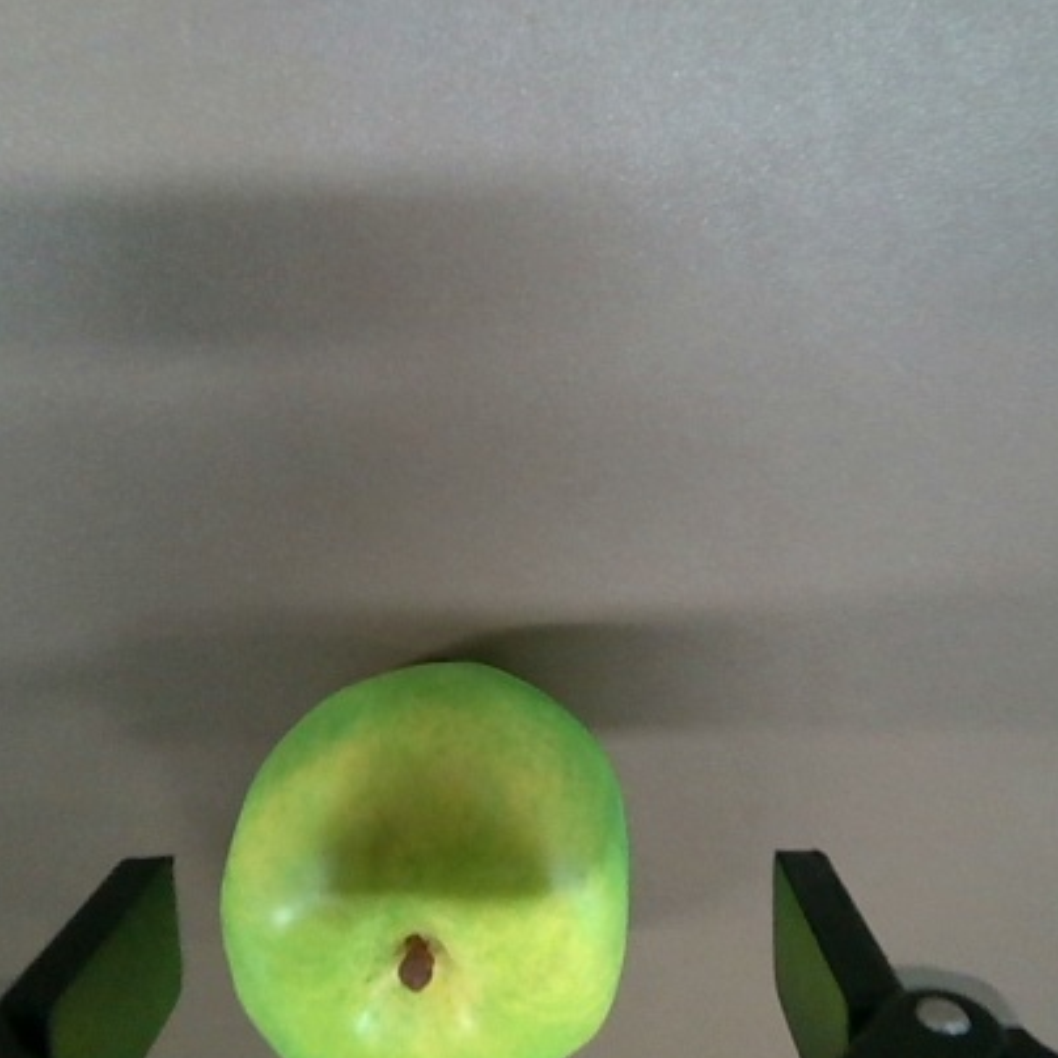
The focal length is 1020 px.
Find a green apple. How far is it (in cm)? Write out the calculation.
Position in the image: (428, 873)
Opposite edges: (223, 887), (627, 887)
Span in the image = 627 − 223 = 404 px
Physical span ≈ 7.1 cm
Depth = focal length × physical span / span in the image = 1020 × 7.1 / 404 = 17.9 cm
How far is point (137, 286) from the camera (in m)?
0.204
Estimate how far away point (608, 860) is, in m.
0.182
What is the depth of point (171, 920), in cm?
14.8
